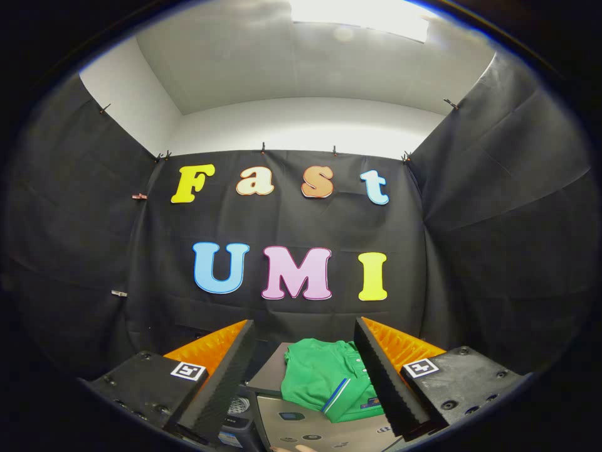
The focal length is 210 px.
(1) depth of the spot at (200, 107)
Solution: The spot at (200, 107) is at a depth of 193.2 cm.
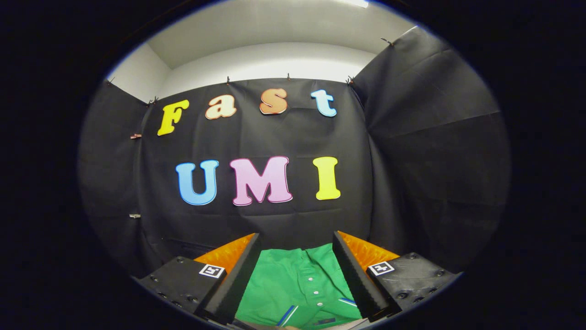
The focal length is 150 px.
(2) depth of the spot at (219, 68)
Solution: The spot at (219, 68) is at a depth of 108.8 cm.
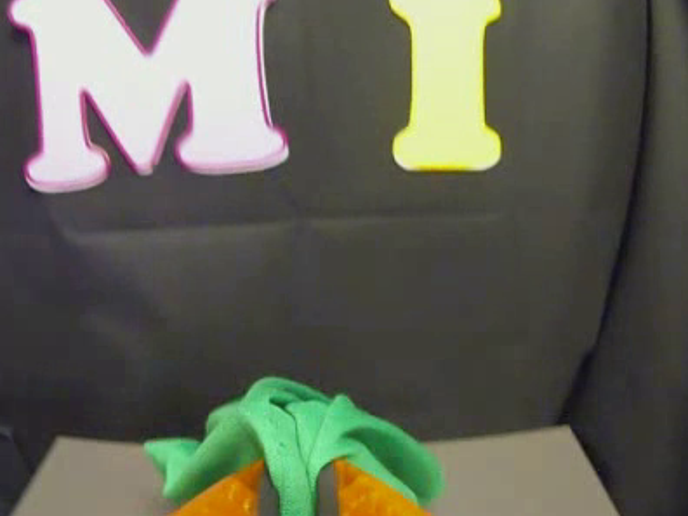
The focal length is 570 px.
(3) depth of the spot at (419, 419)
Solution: The spot at (419, 419) is at a depth of 92.8 cm.
